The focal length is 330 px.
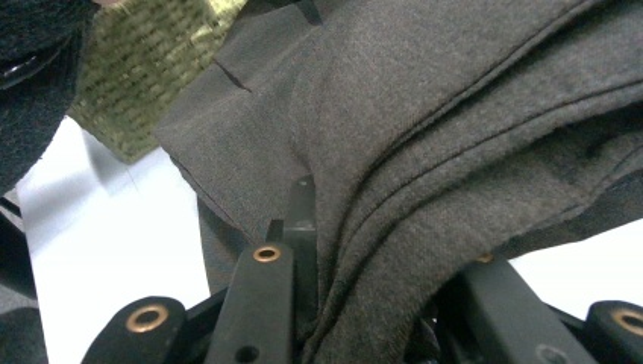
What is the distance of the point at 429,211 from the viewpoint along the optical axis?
65 millimetres

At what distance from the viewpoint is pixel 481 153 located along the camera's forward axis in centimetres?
6.2

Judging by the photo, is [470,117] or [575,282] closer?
[470,117]

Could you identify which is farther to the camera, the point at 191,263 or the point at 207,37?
the point at 207,37

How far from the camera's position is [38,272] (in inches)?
11.06

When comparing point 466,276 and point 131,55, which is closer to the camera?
point 466,276

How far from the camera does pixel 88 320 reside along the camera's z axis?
0.248 metres

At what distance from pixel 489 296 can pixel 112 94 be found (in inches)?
12.17

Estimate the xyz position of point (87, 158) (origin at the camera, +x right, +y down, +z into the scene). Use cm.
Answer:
(-24.5, -2.4, 34.4)

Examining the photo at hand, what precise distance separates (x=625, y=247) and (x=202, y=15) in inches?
13.58

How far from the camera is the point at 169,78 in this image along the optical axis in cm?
29.1

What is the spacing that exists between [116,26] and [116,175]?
14.2 centimetres

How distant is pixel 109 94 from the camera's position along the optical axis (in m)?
0.271

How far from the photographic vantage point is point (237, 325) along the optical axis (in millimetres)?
53

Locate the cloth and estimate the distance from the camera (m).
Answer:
(423, 175), 0.066 m

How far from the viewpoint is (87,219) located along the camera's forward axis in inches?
11.84

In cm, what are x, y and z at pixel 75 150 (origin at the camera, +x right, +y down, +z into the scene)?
(-26.6, -3.3, 35.3)
